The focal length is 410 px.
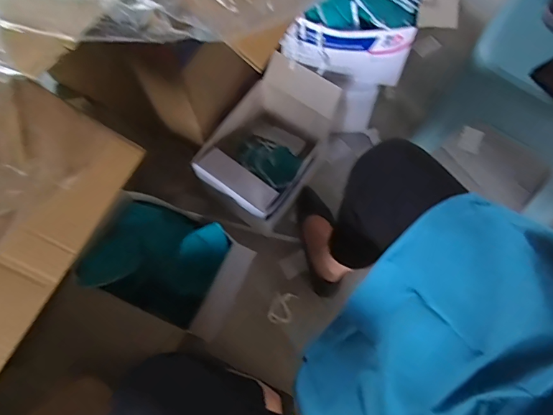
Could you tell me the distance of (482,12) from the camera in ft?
4.126

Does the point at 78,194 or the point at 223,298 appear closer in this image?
the point at 78,194

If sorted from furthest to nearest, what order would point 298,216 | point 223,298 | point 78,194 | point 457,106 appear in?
point 457,106
point 298,216
point 223,298
point 78,194

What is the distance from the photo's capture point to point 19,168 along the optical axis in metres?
0.476

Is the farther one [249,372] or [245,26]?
[249,372]

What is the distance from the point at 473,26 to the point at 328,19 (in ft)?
2.302

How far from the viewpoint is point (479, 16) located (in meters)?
1.253

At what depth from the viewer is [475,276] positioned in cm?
44.3

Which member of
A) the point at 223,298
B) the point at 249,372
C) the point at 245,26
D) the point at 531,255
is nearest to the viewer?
the point at 531,255

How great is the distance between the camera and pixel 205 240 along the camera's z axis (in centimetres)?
82.5

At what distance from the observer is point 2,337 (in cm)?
45.7

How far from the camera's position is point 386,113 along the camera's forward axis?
117.1 cm

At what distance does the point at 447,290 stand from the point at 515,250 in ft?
0.263

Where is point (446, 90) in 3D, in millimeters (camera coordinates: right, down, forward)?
(494, -340, 1196)

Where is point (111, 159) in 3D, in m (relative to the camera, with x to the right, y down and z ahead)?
(-0.206, -0.061, 0.513)

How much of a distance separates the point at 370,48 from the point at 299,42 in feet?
0.469

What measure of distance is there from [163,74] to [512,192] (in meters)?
0.886

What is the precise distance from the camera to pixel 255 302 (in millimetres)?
938

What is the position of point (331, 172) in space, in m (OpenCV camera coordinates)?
(0.146, -0.092, 1.089)

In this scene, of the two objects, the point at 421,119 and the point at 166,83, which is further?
the point at 421,119

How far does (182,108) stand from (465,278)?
65.8 centimetres

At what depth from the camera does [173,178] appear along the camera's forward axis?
1.120 metres

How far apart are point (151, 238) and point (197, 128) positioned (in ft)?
0.874
